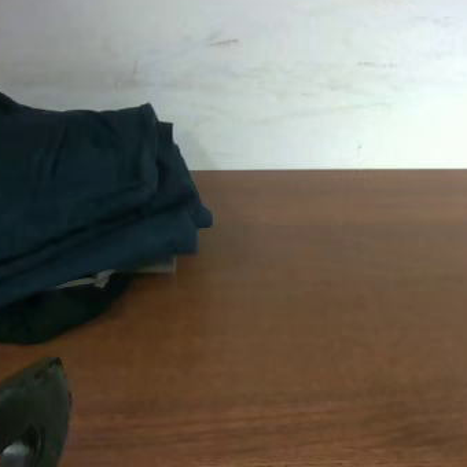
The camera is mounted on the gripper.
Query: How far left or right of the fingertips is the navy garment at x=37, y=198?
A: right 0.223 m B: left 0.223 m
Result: B: left 0.223 m
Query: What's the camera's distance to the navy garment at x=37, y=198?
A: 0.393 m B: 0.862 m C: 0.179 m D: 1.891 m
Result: A: 0.393 m
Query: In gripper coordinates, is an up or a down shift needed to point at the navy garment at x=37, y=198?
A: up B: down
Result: B: down
